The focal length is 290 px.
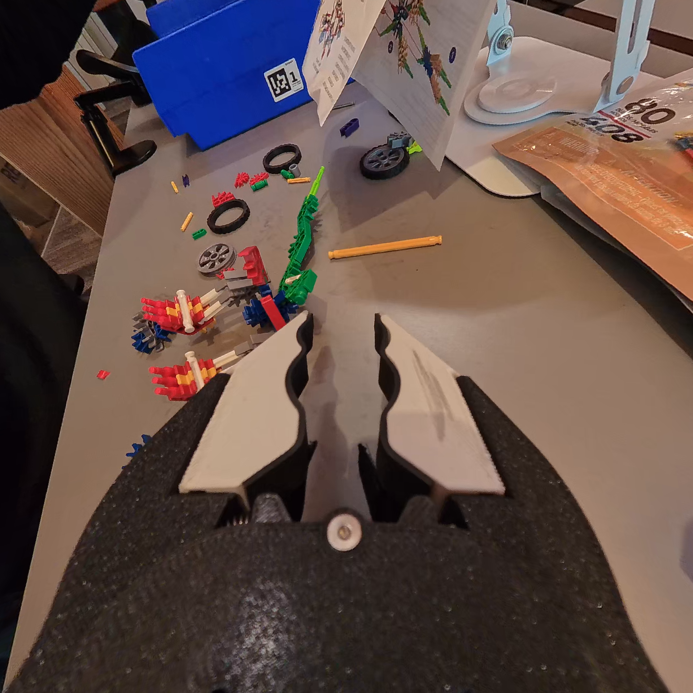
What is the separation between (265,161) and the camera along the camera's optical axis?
32.5 cm

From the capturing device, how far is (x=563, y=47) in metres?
0.29

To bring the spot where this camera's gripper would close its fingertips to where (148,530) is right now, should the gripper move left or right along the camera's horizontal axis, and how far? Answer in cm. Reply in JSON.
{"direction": "left", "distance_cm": 3.8}

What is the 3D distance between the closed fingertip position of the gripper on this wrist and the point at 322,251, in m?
0.12

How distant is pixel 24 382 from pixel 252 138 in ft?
1.18

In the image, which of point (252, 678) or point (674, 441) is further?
point (674, 441)

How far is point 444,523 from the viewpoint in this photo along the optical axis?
67 mm

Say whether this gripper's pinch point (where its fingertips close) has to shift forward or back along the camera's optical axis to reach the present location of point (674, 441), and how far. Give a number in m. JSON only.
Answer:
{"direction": "back", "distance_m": 0.023}

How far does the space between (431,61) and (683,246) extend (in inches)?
7.36

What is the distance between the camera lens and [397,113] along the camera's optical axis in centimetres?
24.8

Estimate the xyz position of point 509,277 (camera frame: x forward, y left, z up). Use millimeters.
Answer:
(189, -106, 45)

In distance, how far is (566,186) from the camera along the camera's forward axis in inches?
7.37

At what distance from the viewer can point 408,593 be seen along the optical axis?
1.74 inches

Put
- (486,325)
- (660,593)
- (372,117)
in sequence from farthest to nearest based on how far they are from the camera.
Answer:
(372,117)
(486,325)
(660,593)

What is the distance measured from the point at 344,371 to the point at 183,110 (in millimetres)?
388

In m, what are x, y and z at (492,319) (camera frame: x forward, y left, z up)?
(0.179, -0.090, 0.017)

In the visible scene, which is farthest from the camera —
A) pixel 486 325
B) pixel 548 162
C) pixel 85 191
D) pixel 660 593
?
pixel 85 191

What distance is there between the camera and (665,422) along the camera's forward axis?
13.3 centimetres

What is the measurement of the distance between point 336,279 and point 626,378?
18.1 cm

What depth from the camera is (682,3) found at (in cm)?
27.9

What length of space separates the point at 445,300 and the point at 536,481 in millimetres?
144

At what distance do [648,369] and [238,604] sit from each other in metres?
0.20

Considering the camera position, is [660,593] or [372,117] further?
[372,117]

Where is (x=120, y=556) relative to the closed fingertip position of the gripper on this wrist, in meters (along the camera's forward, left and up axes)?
(-0.101, 0.040, -0.052)

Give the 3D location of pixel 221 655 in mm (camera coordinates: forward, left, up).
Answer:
(39, 17, -41)

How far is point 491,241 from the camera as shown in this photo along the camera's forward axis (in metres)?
0.21
